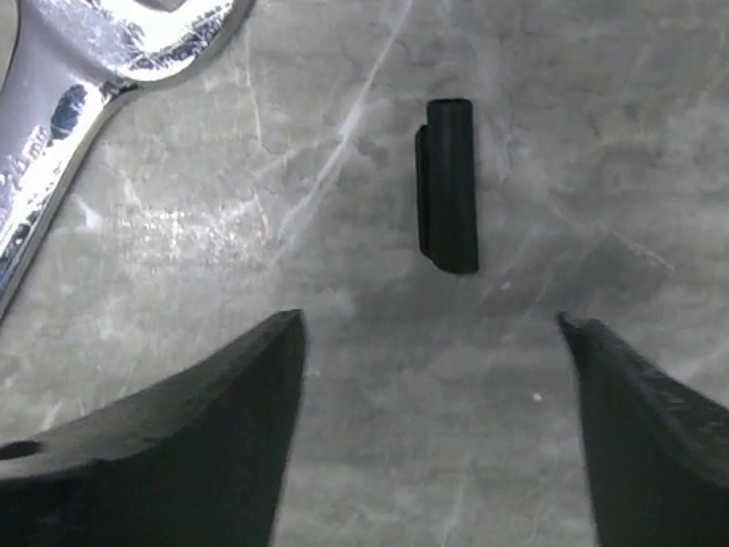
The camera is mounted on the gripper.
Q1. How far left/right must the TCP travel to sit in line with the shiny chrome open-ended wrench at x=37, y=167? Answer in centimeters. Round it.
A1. 9 cm left or so.

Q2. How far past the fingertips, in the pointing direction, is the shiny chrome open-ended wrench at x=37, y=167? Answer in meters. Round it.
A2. 0.03 m along the approach axis.

